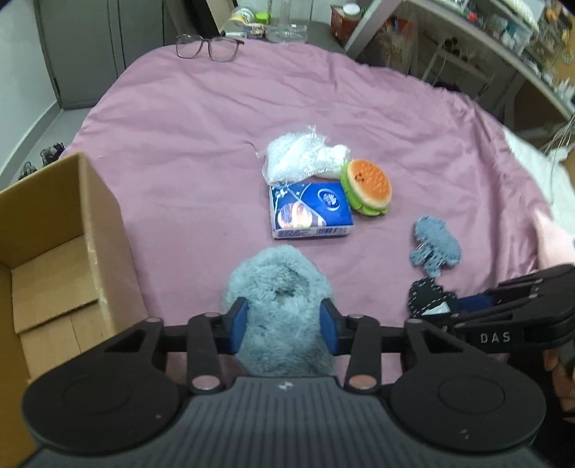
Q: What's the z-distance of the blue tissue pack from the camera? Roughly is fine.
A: 240 millimeters
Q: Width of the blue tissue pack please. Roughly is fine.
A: 75 millimeters
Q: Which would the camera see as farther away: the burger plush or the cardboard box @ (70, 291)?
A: the burger plush
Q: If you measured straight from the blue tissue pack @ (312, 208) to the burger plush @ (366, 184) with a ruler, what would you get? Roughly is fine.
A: 60 millimeters
